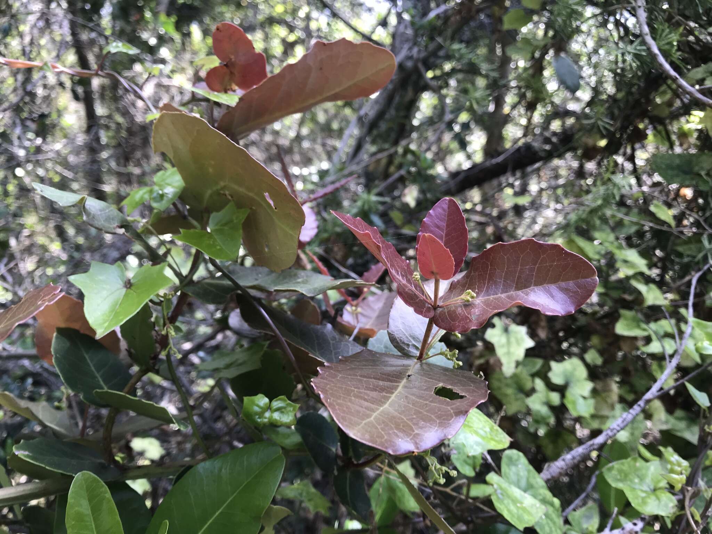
Tell me how far it is between the point at (317,73) and the green leaf at pixel (234,184). [millimeters] Just the number.

81

Tell me how far it is between the reddish-purple leaf at pixel (397,400) and the glossy green leaf at pixel (64,457). [millimeters] Just the number.

170

Tell me how far it is between the point at (243,112) and the point at (551,255). [millimeters] Just the number.

181

How much distance separates the camera from the green leaf at pixel (234,184), in millimeters? Just the number.

222

Does the gap between the lens and the glossy green leaf at pixel (64,457) exceed 100 mm?

Yes

